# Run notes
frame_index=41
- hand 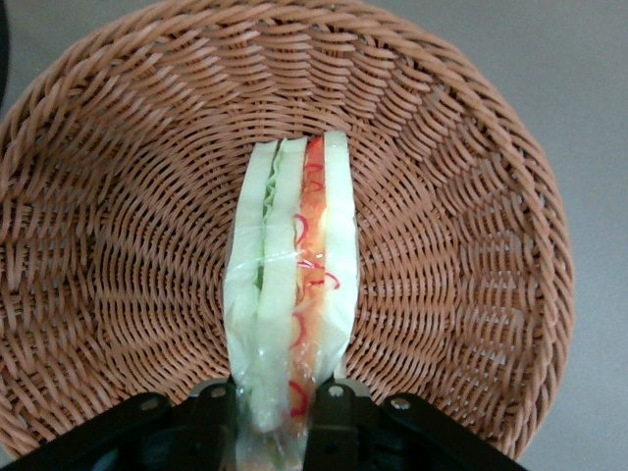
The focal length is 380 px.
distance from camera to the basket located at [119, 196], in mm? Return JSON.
{"answer_mm": 213}

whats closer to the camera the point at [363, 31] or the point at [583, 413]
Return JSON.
{"answer": "point at [363, 31]"}

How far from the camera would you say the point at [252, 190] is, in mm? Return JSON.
{"answer_mm": 166}

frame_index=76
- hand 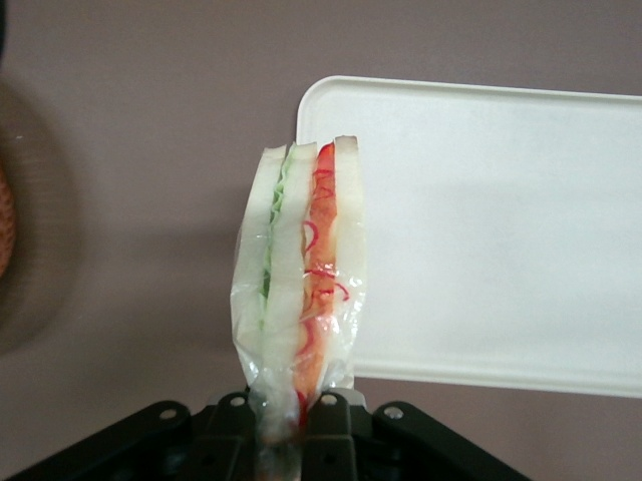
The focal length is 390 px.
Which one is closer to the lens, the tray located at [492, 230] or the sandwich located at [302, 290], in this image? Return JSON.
{"answer": "sandwich"}

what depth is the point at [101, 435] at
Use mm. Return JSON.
{"answer_mm": 100}

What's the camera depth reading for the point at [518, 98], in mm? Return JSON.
{"answer_mm": 330}

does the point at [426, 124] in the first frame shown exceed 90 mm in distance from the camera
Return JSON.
{"answer": true}

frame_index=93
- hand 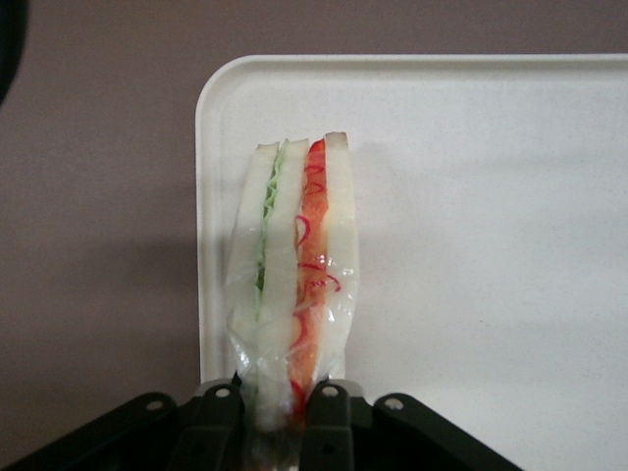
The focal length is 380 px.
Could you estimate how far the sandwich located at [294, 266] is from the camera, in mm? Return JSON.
{"answer_mm": 139}

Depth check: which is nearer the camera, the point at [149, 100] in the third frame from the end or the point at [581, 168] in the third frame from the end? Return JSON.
{"answer": "point at [149, 100] in the third frame from the end"}

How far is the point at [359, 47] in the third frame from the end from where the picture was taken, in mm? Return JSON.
{"answer_mm": 172}

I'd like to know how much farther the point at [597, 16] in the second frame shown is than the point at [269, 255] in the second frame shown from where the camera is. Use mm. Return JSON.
{"answer_mm": 174}

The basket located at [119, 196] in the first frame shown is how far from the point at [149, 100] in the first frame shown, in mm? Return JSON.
{"answer_mm": 58}

